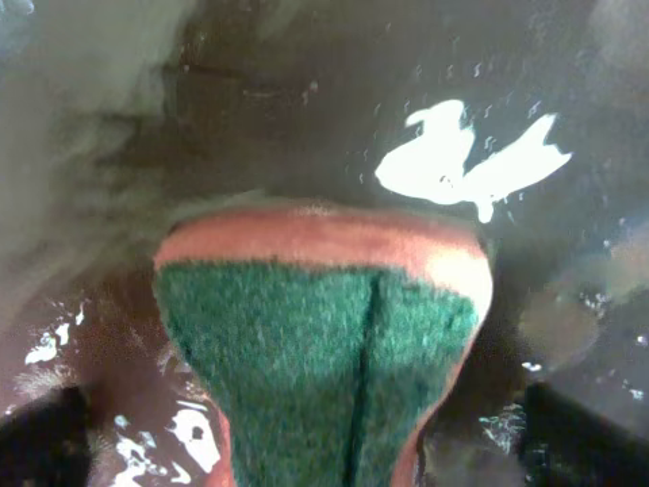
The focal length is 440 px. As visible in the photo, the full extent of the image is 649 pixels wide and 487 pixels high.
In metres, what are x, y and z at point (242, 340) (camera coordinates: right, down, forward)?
(-0.014, 0.016, 0.072)

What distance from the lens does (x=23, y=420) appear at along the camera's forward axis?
0.07 m

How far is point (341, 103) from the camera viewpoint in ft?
0.25

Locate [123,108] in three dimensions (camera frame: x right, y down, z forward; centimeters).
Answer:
(-3.6, -2.4, 7.7)

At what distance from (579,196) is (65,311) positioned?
0.338ft

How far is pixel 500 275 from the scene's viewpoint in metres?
0.09

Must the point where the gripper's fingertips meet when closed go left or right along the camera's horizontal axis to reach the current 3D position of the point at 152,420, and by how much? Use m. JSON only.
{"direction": "left", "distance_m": 0.033}

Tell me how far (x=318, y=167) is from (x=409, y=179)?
0.055 ft

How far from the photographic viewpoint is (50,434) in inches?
2.77

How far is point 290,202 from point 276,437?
0.04 metres

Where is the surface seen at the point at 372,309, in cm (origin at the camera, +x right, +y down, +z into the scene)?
(0.8, 1.0, 7.0)

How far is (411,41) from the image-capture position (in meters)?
0.07

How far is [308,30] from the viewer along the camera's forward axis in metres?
0.07

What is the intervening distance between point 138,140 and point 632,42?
87 millimetres

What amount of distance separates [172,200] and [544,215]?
7.0 centimetres

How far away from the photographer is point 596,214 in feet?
0.28

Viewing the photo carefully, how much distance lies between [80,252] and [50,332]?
1.9 cm

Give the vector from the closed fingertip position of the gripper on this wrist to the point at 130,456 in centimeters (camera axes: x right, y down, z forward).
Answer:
(-3.9, 1.4, 0.1)

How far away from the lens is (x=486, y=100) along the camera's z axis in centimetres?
7.8

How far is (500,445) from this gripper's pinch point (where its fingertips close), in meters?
0.04

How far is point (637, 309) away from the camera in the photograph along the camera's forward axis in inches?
3.53
